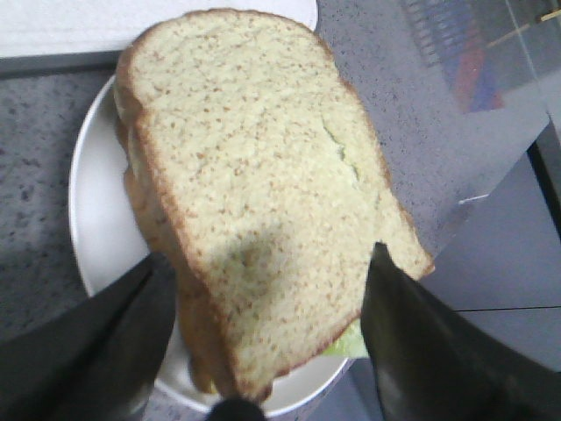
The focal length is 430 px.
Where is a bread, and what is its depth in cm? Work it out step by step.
Pixel: (258, 177)
Edge pixels: (179, 18), (325, 346)
Size in pixels = √((325 − 179)² + (346 − 18)²) = 359 px
Real size ≈ 13.6 cm
Distance = focal length × real size ÷ size in pixels = 430 × 13.6 ÷ 359 = 16.3 cm
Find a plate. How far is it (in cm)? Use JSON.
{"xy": [108, 241], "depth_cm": 17.1}
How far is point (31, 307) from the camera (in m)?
0.154
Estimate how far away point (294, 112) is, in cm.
18.1
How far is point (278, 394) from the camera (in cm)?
20.4
